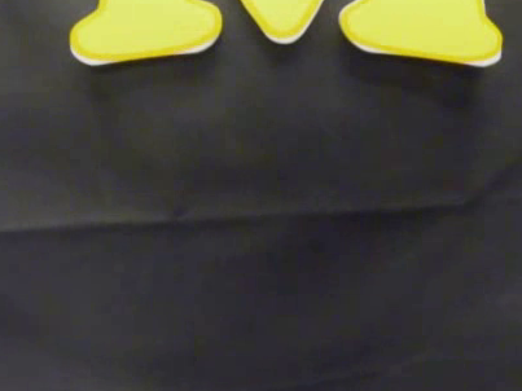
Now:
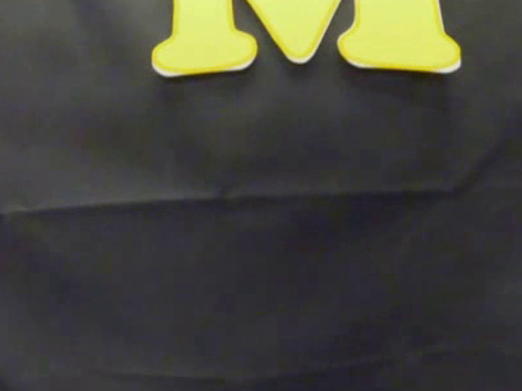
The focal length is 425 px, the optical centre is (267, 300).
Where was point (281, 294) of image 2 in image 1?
[250, 321]
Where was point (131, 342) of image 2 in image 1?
[82, 369]
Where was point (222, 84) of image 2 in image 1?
[171, 75]
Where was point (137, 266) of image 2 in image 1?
[78, 295]
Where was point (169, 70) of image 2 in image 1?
[94, 56]
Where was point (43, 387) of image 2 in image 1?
out of view
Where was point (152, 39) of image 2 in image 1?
[72, 15]
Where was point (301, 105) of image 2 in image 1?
[281, 100]
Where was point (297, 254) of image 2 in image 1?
[270, 280]
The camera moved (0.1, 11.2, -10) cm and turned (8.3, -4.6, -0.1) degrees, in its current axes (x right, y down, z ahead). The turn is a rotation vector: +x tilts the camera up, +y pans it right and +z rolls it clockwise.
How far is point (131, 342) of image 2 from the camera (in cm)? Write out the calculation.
Match in image 1: (82, 369)
Lens distortion: too large to triangulate
Depth by eye ≈ 64.0 cm
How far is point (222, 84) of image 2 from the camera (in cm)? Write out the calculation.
Match in image 1: (171, 75)
Lens distortion: too large to triangulate
Depth by eye ≈ 41.4 cm
